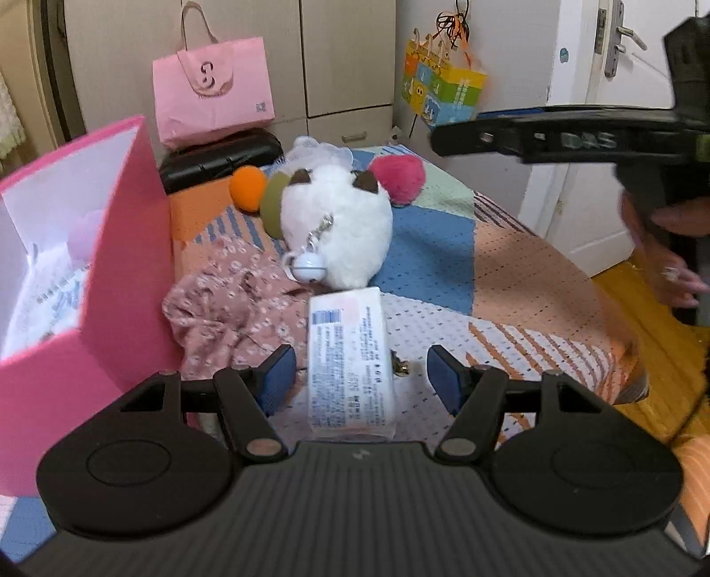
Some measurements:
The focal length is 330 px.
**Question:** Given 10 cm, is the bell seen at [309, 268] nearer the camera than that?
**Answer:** no

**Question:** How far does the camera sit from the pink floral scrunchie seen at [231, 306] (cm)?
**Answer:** ~17.5 cm

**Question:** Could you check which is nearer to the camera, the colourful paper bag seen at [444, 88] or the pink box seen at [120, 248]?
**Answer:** the pink box

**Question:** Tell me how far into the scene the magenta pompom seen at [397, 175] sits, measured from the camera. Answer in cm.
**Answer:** ~29.8 cm

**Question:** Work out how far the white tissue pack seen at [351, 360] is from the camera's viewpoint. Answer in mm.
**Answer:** ~160 mm

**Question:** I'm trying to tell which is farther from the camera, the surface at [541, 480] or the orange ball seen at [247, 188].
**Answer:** the orange ball seen at [247, 188]

